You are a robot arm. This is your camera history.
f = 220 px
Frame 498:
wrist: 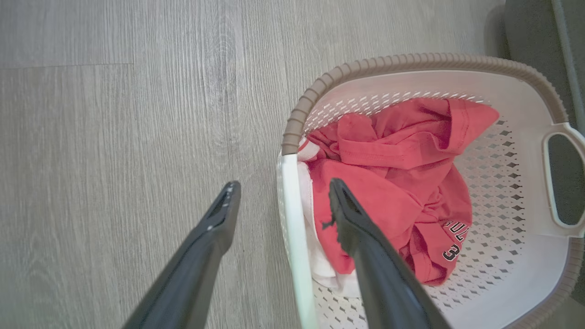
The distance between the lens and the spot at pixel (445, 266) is 24.8 cm.
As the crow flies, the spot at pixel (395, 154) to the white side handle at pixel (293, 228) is 17.4 cm.
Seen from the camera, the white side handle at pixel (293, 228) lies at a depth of 13.0 cm.
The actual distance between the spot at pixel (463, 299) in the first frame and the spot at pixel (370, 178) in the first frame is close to 14.9 cm.
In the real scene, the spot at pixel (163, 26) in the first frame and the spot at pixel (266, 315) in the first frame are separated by 38.7 cm, point to point.
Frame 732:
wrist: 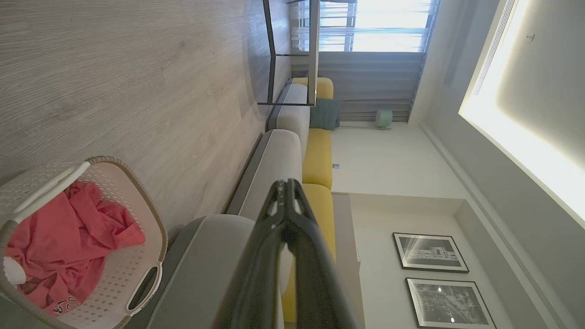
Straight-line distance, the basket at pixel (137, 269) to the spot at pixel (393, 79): 443.3 cm.
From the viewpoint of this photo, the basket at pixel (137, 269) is 47.2 cm away.
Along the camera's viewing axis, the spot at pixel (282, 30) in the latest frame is 273.9 cm out.
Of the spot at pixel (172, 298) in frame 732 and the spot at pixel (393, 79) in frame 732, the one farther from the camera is the spot at pixel (393, 79) in frame 732.
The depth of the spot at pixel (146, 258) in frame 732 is 48.8 cm.
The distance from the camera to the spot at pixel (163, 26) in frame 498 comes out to 27.5 cm.
